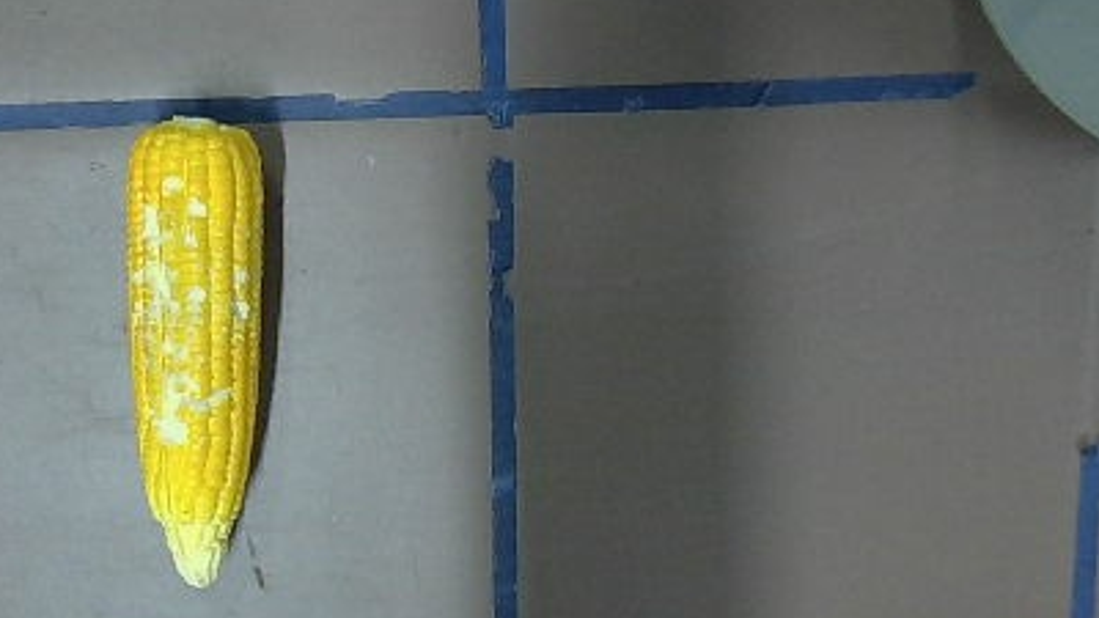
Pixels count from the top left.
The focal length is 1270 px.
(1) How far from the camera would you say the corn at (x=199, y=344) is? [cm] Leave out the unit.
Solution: 46
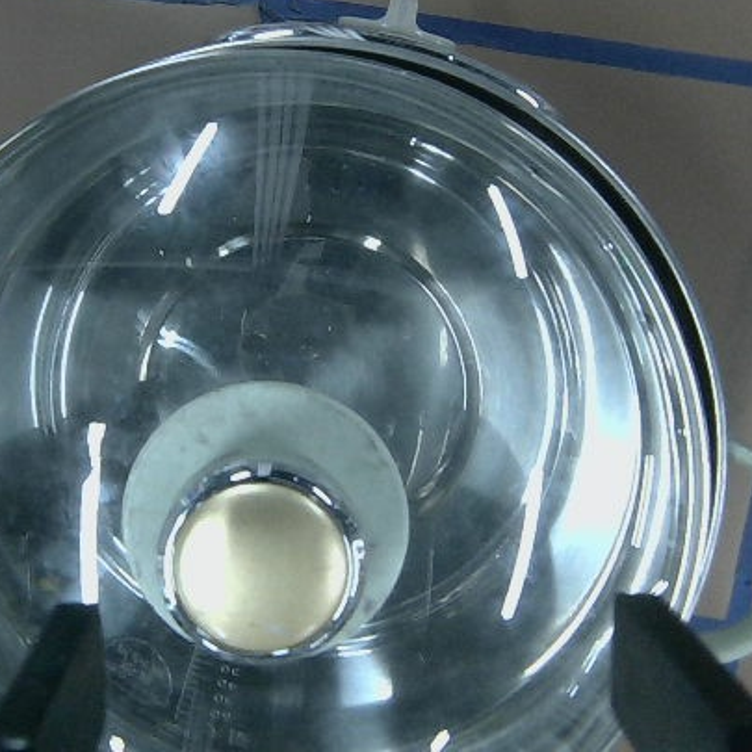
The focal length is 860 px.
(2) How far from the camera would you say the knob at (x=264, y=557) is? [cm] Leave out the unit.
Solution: 18
